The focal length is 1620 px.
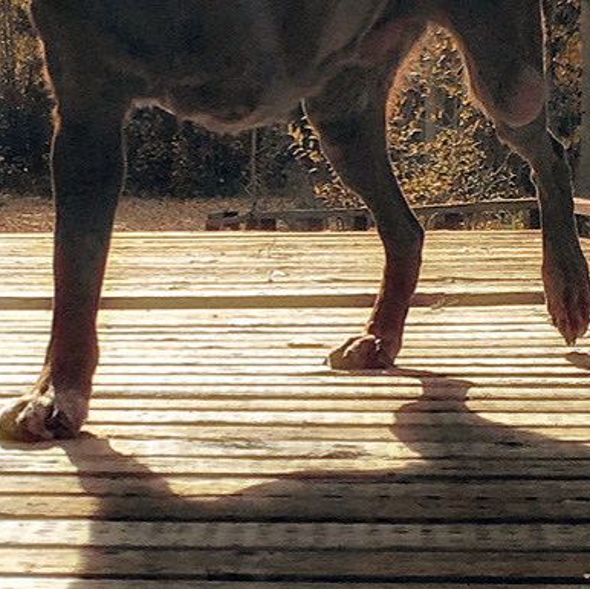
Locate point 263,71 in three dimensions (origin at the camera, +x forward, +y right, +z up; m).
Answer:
(2.77, -0.05, 0.38)

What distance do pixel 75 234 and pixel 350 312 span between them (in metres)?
1.97

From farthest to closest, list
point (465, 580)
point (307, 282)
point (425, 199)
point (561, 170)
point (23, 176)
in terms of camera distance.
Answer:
point (23, 176) → point (425, 199) → point (307, 282) → point (561, 170) → point (465, 580)

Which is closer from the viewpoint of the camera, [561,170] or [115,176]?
[115,176]

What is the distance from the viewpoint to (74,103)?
105 inches

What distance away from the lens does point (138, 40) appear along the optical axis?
103 inches

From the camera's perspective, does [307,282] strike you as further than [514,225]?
No

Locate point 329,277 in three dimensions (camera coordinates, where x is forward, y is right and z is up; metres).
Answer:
(5.98, 0.12, 0.06)

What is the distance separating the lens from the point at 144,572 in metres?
2.02

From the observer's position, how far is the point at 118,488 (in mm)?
2416

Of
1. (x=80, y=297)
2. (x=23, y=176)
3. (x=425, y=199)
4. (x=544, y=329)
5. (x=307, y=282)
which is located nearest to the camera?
(x=80, y=297)

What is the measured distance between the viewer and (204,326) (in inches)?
167

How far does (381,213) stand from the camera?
353cm

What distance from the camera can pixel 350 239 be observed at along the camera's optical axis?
855cm

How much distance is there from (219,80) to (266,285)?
286 cm

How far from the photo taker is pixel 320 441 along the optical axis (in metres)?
2.79

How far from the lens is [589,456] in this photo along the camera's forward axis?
8.79 feet

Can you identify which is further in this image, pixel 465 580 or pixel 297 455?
pixel 297 455

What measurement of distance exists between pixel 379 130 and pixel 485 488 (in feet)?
4.17

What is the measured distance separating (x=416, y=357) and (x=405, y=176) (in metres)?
8.67

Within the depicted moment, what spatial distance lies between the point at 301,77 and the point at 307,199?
12.5 meters

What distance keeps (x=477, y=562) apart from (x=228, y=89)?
39.2 inches

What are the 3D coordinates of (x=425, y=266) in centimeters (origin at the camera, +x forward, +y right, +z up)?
(643, 51, 11)
